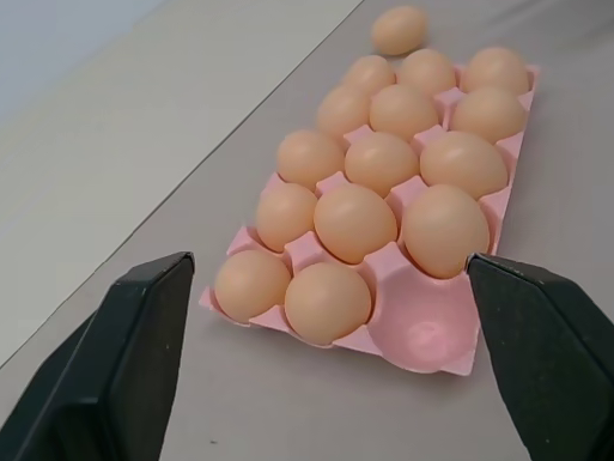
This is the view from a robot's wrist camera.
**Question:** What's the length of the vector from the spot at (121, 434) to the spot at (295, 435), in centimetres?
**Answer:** about 16.0 cm

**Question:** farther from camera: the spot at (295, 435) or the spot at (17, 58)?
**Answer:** the spot at (17, 58)

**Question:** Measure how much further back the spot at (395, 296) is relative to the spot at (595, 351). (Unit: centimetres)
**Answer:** about 15.5 cm

